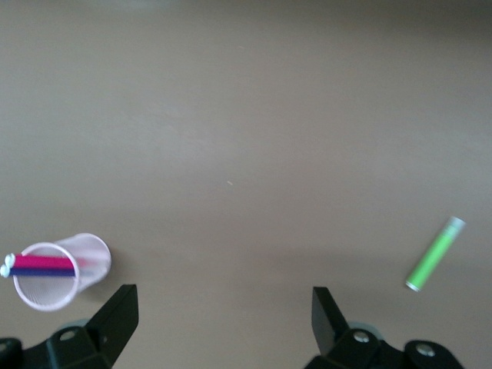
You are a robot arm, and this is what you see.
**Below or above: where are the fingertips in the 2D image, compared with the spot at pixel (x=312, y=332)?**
above

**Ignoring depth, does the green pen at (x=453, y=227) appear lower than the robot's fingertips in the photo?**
no

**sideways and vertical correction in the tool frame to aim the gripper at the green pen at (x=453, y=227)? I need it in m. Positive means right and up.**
0.336, -0.040

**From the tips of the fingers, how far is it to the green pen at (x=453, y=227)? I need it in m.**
0.447

